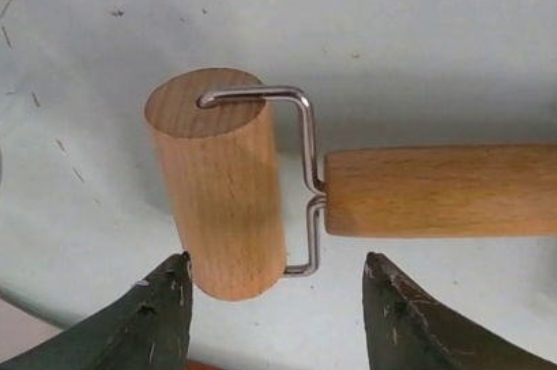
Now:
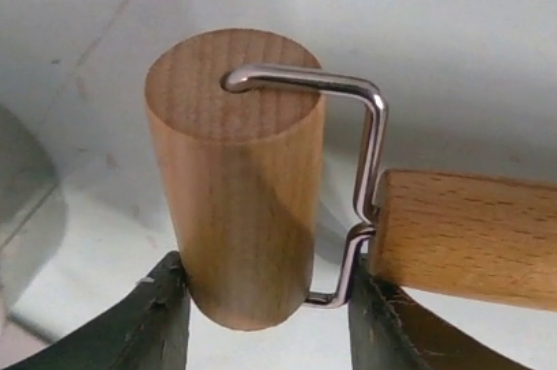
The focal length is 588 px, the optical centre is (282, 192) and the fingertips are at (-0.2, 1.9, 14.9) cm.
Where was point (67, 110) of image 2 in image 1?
out of view
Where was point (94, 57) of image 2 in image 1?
[14, 7]
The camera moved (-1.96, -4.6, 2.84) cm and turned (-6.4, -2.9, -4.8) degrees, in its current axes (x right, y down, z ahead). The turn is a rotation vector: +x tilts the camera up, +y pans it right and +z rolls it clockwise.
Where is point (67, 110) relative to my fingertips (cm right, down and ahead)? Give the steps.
In image 1: out of view, so can't triangulate
Estimated depth ≈ 14.2 cm
Right of the camera = (x − centre x) × depth / focal length = (67 − 282) × 14.2 / 588 = -5.2 cm
Down from the camera = (y − centre y) × depth / focal length = (110 − 192) × 14.2 / 588 = -2.0 cm
Offset = (right, down, depth) − fingertips = (-5.2, -2.0, 14.2) − (-0.2, 1.9, 14.9) = (-5.0, -3.9, -0.7) cm
Between the fingers? no
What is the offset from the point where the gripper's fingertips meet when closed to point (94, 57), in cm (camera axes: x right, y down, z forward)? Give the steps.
In image 1: (14, 7)
Lens distortion: small
Without the rotation = (14, 7) rotated by (6.4, 2.9, 4.8) degrees = (58, -85)
Shift in y = -85 − 57 = -142 px
Pixels from centre = -85 − 192 = -277 px
Depth = (focal length × move down − pixels from centre × move ahead) / shift = (588 × (-4.6) − (-277) × 2.84) / (-142) = (-2704.8 − (-786.68)) / (-142) = -1918.12 / (-142) = 13.5 cm
Right of the camera = (x − centre x) × depth / focal length = (94 − 282) × 13.5 / 588 = -4.3 cm
Down from the camera = (y − centre y) × depth / focal length = (57 − 192) × 13.5 / 588 = -3.1 cm
Offset = (right, down, depth) − fingertips = (-4.3, -3.1, 13.5) − (-0.2, 1.9, 14.9) = (-4.1, -5.0, -1.4) cm
Between the fingers? no
